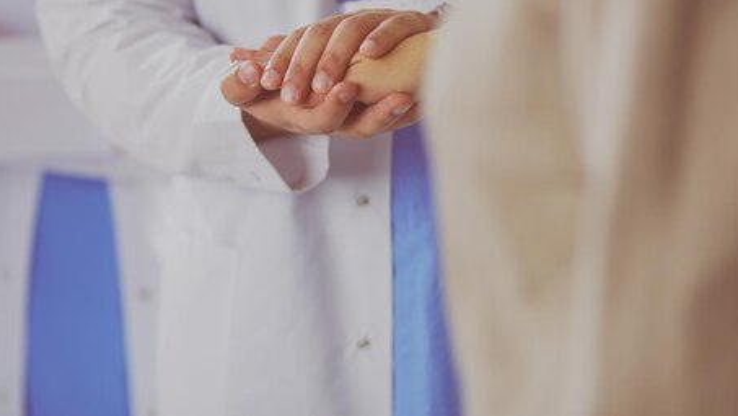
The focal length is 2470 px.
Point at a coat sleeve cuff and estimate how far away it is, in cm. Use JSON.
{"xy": [258, 157], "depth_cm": 224.6}
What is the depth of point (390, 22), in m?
2.05
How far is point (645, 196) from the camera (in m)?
1.43
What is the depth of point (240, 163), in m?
2.27
